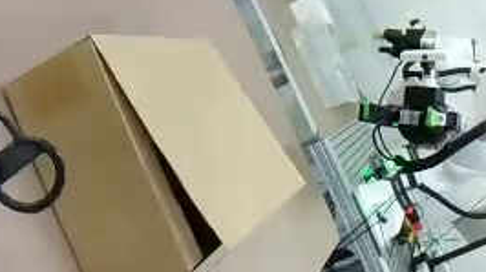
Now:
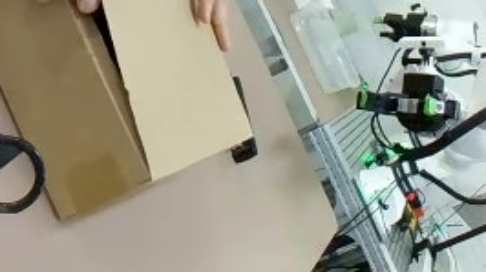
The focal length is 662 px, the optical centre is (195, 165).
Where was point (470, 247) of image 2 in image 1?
[467, 261]
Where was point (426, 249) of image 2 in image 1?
[424, 263]
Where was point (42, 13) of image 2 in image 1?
moved
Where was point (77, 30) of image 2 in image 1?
moved
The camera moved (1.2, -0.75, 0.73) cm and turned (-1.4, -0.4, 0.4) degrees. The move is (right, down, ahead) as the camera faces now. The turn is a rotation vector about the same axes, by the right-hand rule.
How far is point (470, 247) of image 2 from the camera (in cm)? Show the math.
Match in image 1: (467, 261)
Lens distortion: too large to triangulate
Depth ≈ 338.2 cm
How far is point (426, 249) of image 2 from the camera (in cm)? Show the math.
Match in image 1: (424, 263)
Lens distortion: too large to triangulate
Depth ≈ 233.2 cm
